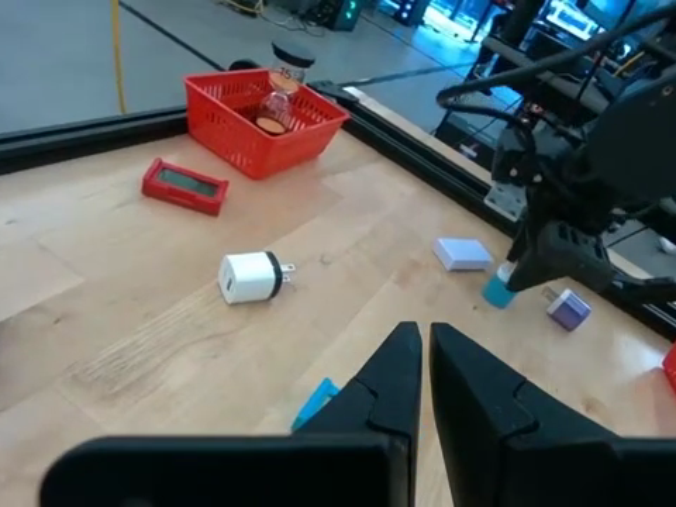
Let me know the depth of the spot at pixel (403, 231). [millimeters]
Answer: About 484 millimeters
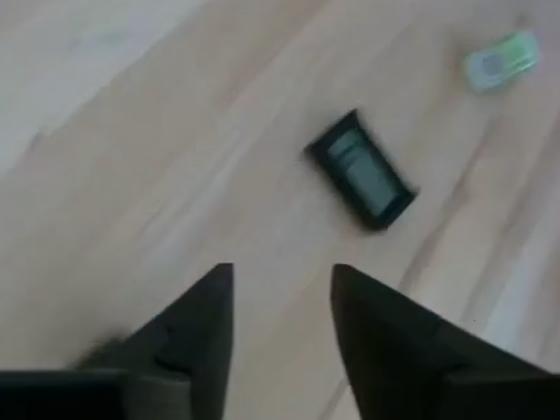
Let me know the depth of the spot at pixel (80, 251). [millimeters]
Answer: About 177 millimeters
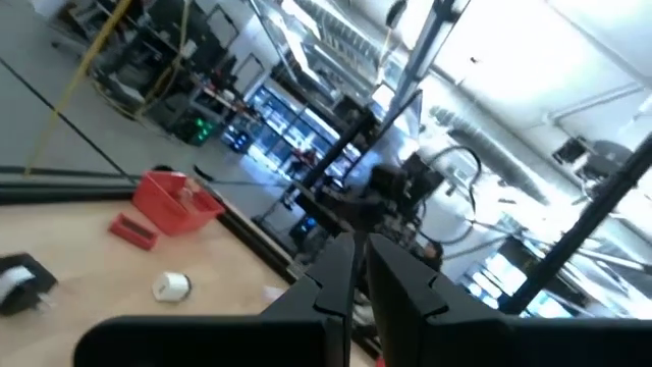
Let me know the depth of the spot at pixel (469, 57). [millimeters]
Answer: About 3440 millimeters
